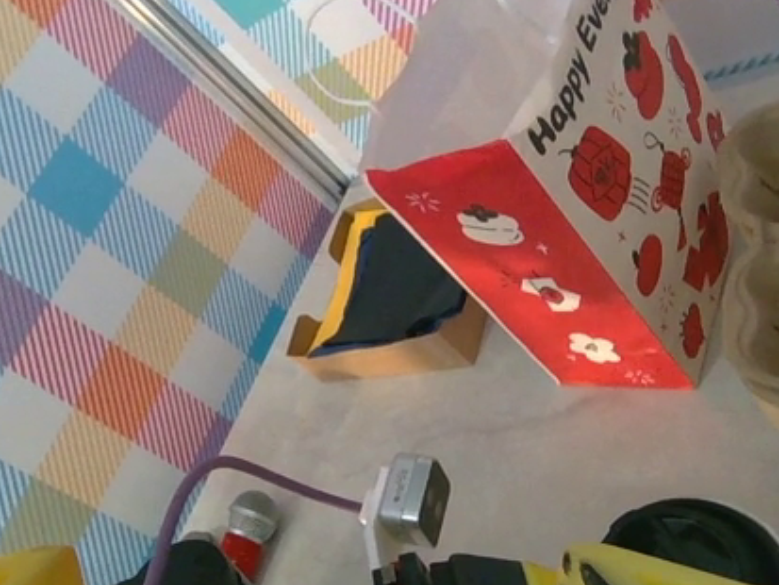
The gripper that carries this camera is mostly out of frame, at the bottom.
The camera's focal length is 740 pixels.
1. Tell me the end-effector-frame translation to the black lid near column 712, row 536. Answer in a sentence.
Go 183 mm to the right, 172 mm down and 187 mm forward.
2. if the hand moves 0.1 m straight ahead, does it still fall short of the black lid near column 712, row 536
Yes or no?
Yes.
